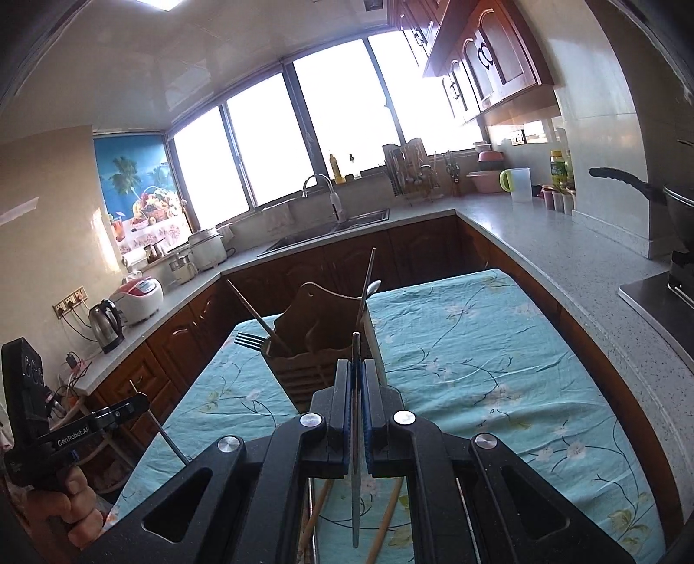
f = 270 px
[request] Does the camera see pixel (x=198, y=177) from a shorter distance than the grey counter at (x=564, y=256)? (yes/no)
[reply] No
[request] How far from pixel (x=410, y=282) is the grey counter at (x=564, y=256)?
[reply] Around 96 centimetres
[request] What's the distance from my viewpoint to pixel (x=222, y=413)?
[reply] Around 43 centimetres
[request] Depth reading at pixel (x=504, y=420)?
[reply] Around 27 centimetres
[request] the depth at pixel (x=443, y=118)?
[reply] Around 157 centimetres
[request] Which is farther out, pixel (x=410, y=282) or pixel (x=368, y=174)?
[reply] Pixel (x=368, y=174)
